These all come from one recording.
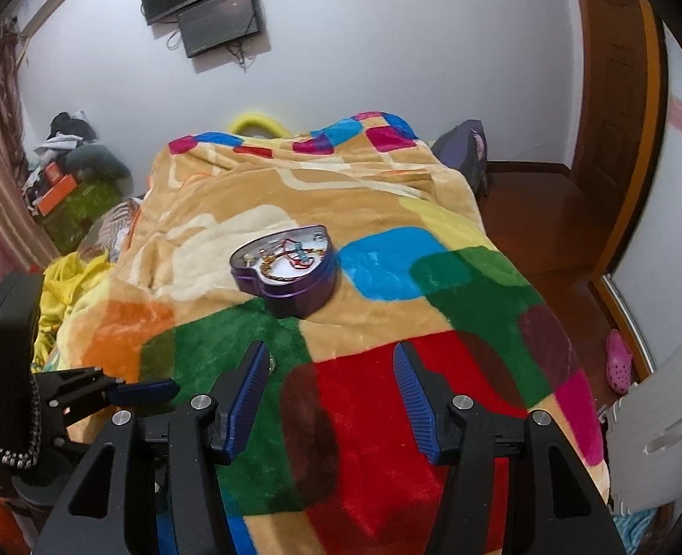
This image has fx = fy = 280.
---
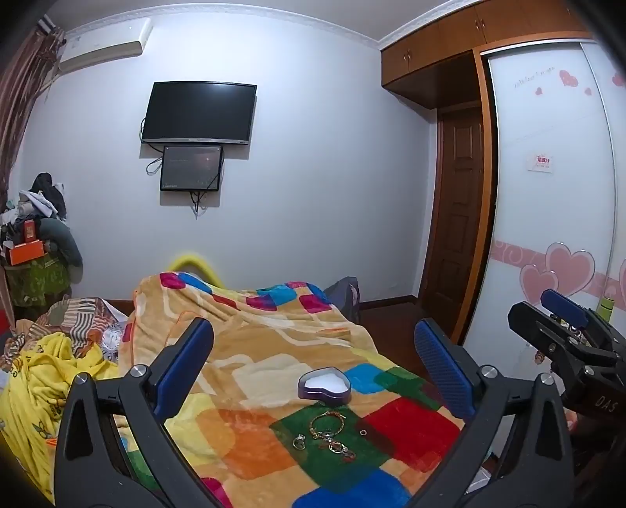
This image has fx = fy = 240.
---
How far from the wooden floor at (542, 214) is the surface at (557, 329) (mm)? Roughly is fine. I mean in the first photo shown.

1433 mm

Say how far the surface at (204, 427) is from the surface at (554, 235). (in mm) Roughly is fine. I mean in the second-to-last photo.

1544 mm

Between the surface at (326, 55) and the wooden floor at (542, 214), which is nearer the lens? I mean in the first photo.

The surface at (326, 55)

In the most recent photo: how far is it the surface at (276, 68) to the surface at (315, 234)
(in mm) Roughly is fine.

1307 mm

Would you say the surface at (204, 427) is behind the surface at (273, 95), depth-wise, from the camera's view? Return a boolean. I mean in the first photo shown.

False

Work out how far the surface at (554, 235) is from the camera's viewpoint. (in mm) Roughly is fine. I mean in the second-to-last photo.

1099 mm

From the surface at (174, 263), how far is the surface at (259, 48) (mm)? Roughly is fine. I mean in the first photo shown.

1302 mm

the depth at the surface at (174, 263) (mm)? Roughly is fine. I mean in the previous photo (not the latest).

314 mm

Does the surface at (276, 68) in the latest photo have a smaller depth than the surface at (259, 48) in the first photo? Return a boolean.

False

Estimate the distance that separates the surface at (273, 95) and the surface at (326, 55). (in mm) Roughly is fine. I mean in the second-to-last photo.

340 mm

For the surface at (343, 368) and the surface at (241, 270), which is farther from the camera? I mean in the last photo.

The surface at (241, 270)

